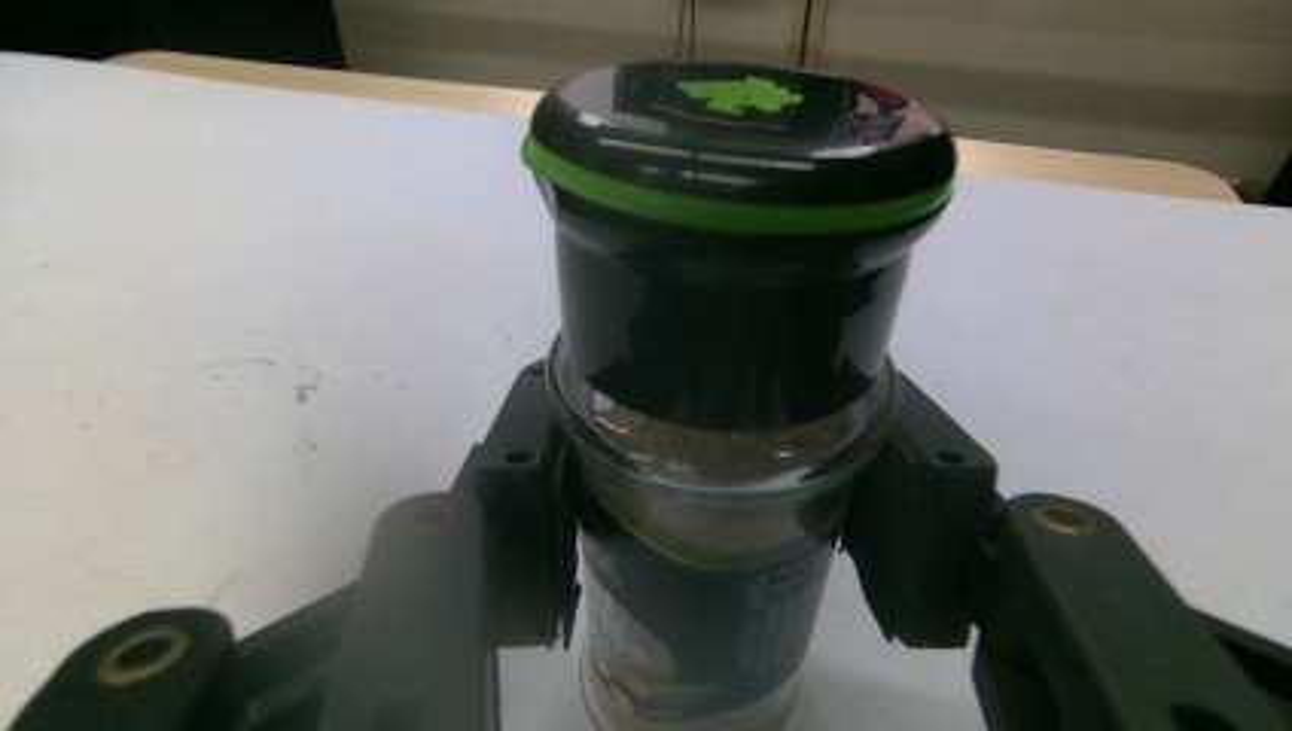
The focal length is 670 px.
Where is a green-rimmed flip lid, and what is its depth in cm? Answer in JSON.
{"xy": [738, 147], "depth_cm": 4.7}
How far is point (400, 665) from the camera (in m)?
0.048
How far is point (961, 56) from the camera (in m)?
1.276
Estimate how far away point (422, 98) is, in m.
0.461
